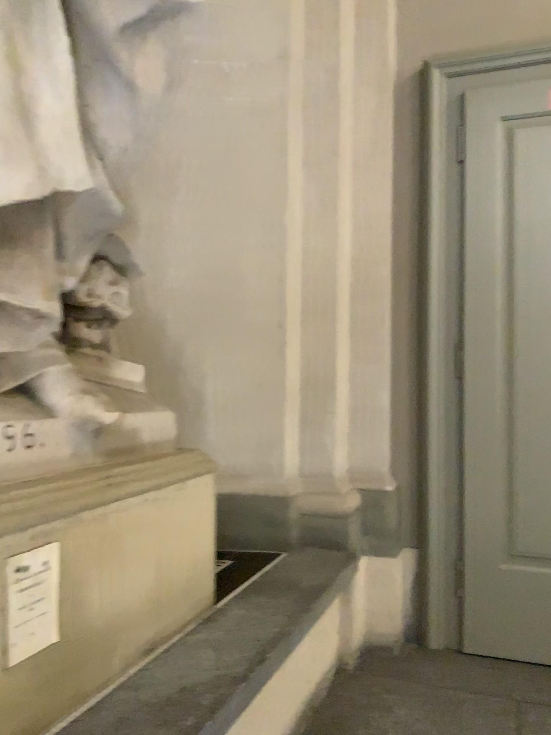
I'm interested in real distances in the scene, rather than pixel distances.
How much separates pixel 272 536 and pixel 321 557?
246mm

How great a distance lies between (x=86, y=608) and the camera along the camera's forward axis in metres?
1.38

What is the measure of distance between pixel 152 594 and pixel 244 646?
0.93ft

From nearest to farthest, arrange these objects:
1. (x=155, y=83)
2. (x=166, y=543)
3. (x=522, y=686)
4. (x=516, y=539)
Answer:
(x=155, y=83)
(x=166, y=543)
(x=522, y=686)
(x=516, y=539)

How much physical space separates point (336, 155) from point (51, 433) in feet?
6.76

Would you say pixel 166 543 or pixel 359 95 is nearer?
pixel 166 543

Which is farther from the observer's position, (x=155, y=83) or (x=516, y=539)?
(x=516, y=539)

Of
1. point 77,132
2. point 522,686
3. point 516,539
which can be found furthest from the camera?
point 516,539

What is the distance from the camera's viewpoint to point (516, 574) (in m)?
2.67

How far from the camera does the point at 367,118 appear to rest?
299cm

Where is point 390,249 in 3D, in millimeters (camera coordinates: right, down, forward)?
(563, -572, 3047)

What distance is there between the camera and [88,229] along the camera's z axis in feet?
4.91

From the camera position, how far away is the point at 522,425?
105 inches

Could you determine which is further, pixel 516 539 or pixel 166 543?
pixel 516 539

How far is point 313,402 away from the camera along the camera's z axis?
2.85 m

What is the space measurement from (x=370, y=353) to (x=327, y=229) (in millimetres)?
624

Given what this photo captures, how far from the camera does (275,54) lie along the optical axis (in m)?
2.76

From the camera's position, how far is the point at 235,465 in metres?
2.70

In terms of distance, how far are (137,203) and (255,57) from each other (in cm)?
84

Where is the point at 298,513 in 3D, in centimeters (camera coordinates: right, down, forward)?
(10, 65, 269)

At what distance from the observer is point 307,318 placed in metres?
2.85

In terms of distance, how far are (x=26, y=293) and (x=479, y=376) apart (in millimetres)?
2129

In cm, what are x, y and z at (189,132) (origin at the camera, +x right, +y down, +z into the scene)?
(-39, -104, 274)
